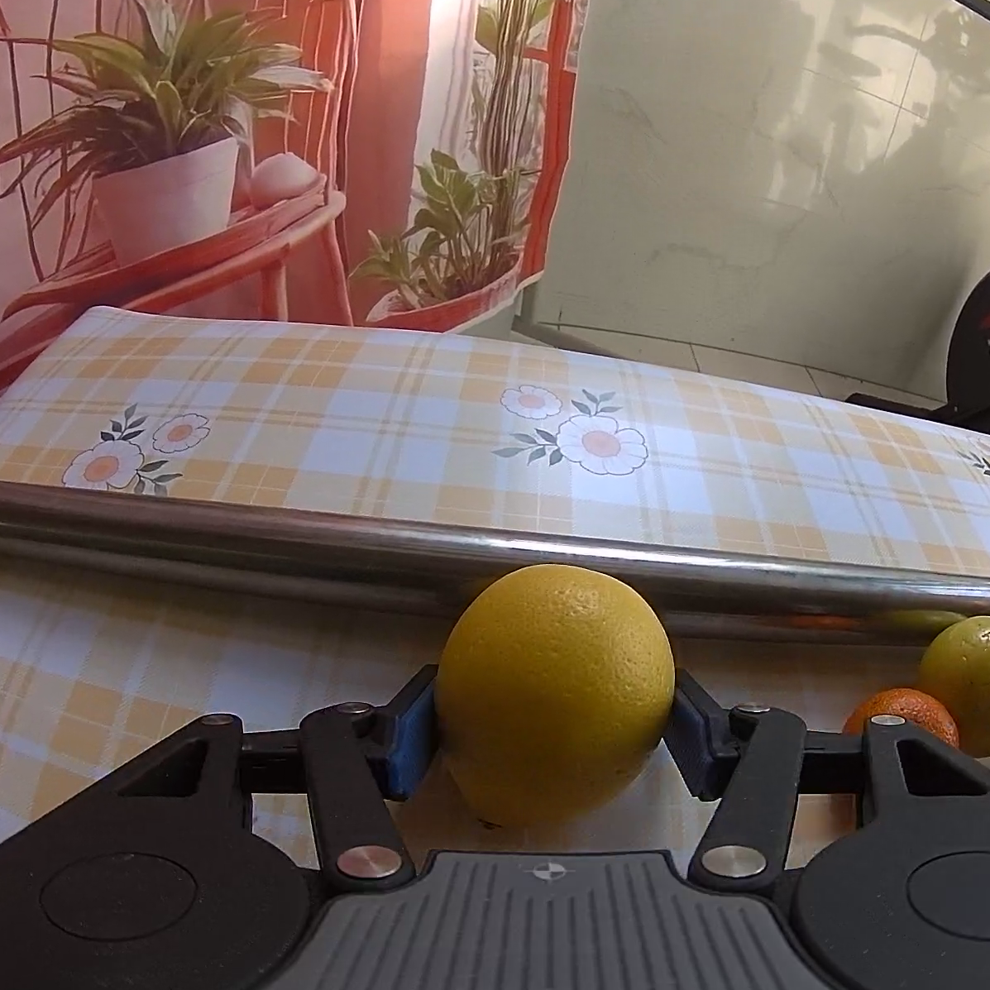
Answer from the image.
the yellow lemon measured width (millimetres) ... 49
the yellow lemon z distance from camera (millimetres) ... 112
